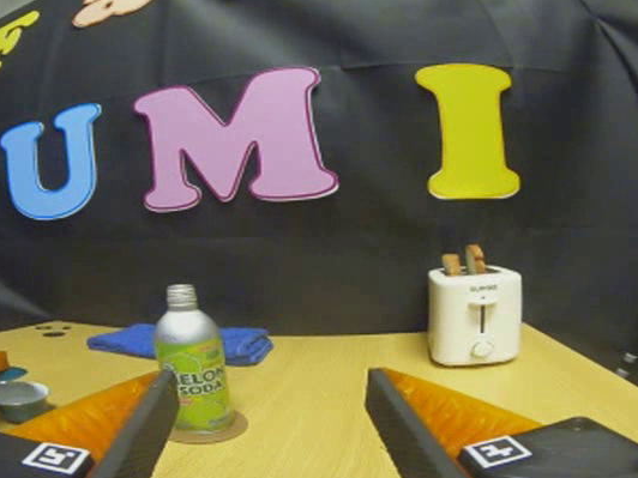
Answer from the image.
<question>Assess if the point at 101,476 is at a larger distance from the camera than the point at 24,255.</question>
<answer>no</answer>
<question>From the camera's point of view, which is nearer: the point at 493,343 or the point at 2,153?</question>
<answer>the point at 493,343</answer>
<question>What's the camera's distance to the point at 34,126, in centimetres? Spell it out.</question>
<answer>sixty-two centimetres</answer>
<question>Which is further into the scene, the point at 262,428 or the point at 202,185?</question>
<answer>the point at 202,185</answer>
